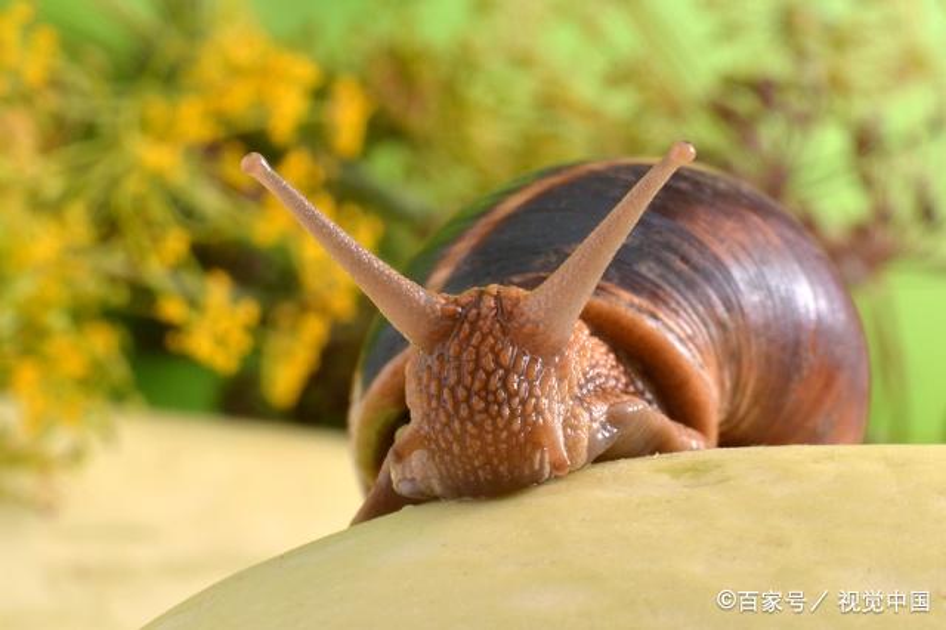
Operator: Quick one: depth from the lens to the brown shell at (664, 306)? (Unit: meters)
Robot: In this image, the depth of the brown shell at (664, 306) is roughly 0.158 m.
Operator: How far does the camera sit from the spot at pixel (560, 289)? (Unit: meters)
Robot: The z-distance from the camera to the spot at pixel (560, 289) is 0.145 m.
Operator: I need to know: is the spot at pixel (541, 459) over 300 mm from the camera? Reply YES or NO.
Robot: NO
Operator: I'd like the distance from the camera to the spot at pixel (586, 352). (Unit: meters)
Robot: The spot at pixel (586, 352) is at a depth of 0.154 m.
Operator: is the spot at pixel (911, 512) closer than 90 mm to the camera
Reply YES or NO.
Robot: NO
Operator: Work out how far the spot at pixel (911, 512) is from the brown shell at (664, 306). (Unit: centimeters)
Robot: The 3D distance between the spot at pixel (911, 512) and the brown shell at (664, 306) comes to 3.3 cm.
